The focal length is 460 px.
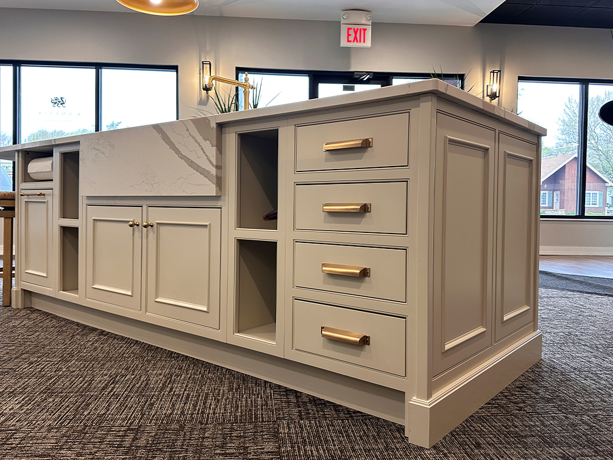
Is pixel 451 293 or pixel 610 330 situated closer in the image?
pixel 451 293

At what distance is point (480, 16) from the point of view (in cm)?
543

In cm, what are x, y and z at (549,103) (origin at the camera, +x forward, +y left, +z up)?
(600, -312, 162)

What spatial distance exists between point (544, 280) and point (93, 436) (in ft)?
12.0

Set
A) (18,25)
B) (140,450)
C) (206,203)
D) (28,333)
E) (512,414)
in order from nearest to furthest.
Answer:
1. (140,450)
2. (512,414)
3. (206,203)
4. (28,333)
5. (18,25)

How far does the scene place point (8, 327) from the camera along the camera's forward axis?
6.90 feet

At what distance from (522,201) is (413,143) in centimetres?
75

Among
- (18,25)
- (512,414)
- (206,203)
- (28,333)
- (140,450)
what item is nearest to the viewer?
(140,450)

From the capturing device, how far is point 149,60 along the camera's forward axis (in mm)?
5456

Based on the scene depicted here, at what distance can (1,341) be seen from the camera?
1.90 metres

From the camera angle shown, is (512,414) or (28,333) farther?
(28,333)

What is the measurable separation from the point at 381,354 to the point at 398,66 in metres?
5.17

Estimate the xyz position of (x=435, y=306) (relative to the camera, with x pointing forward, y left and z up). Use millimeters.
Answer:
(1136, -316, -187)

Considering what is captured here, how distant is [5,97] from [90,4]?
153 centimetres

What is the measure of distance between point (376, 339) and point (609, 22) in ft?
21.0

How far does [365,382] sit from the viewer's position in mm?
1273

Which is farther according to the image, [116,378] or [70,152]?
[70,152]

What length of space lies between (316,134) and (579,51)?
6031 millimetres

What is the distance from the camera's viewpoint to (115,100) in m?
5.57

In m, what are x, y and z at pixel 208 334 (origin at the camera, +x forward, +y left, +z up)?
(1.61, 0.34, -0.37)

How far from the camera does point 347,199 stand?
1250 millimetres

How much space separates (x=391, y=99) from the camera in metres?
1.16

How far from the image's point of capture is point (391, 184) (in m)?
1.17
